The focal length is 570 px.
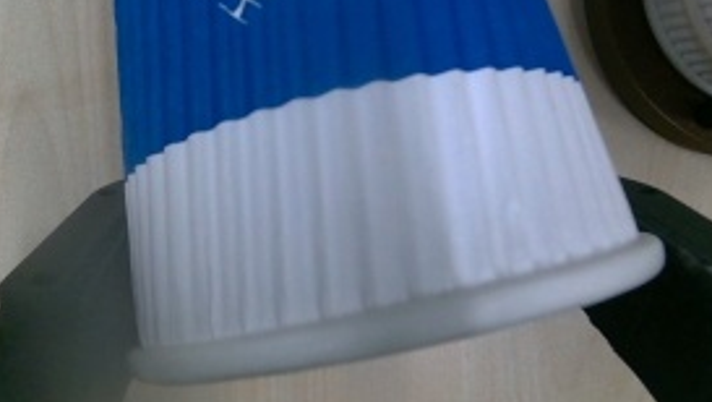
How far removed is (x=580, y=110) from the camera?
0.062 meters

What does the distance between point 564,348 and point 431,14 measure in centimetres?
16.1

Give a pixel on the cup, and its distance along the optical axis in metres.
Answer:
[353, 95], 0.049 metres

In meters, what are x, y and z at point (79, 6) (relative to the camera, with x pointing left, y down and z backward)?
(0.080, -0.056, -0.156)

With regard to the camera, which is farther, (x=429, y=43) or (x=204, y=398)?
(x=204, y=398)

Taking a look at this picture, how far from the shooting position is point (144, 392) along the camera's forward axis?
171mm

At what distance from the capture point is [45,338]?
0.189 feet

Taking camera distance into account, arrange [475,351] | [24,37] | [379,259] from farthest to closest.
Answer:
[475,351]
[24,37]
[379,259]

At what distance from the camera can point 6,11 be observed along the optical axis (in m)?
0.153

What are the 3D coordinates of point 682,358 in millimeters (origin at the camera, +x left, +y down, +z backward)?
(-40, 20, -74)

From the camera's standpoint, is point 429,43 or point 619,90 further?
point 619,90

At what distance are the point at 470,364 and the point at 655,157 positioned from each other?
0.285 ft

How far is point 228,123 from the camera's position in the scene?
2.04 inches

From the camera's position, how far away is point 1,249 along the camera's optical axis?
0.161 metres

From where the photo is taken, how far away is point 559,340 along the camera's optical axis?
0.611ft

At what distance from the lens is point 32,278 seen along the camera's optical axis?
6.0cm

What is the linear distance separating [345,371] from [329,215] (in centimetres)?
13.9

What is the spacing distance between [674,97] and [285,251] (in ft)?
0.516
